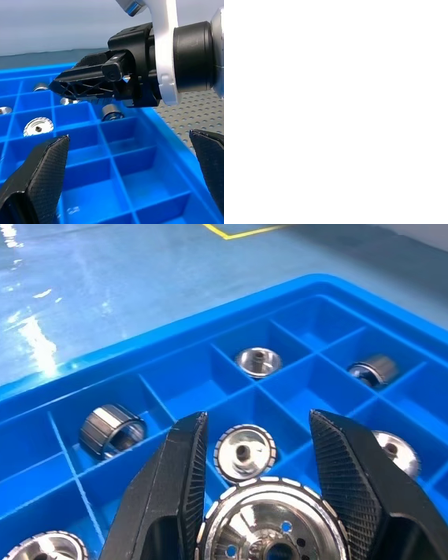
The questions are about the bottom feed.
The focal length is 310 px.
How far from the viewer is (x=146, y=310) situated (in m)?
0.339

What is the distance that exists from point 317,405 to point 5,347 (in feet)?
0.928

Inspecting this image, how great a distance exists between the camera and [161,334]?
0.199m

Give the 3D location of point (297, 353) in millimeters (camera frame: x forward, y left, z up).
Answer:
(232, -54, 28)

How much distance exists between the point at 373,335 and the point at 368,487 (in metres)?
0.194

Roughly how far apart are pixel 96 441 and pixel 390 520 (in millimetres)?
155

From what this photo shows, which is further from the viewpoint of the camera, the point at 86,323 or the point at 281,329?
the point at 86,323

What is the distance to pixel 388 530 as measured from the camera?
0.200 feet

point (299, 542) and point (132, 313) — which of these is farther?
point (132, 313)

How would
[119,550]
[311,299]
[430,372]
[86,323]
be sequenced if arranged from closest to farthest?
[119,550] < [430,372] < [311,299] < [86,323]

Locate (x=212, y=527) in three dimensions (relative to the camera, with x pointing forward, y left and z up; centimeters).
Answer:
(7.3, 0.3, -3.2)

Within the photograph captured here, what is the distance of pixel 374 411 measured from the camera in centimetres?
19.7

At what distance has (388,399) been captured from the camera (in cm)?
20.4

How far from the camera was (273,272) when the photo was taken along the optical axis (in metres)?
0.412

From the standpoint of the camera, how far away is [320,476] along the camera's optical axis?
0.305ft

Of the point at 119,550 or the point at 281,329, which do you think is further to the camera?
the point at 281,329

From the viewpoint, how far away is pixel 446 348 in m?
0.198

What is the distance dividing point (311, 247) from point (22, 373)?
0.429 meters

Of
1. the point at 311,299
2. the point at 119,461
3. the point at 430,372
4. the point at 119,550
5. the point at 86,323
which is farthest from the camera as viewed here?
the point at 86,323

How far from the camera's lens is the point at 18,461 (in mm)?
181

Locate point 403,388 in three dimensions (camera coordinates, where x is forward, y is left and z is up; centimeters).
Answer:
(20.9, -12.2, 0.3)

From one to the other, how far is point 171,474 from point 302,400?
177mm

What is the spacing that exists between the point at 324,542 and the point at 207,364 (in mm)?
172
